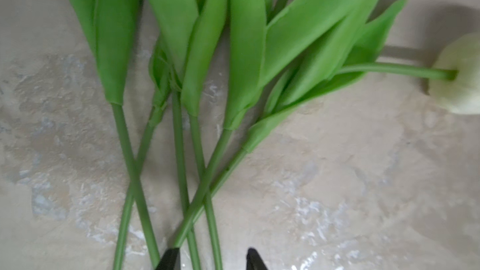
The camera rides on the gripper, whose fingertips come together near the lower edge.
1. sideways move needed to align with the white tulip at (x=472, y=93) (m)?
Right by 0.119 m.
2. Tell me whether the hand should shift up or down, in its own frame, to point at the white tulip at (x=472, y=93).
Up.
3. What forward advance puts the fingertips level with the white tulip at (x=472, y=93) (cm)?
3.5 cm.
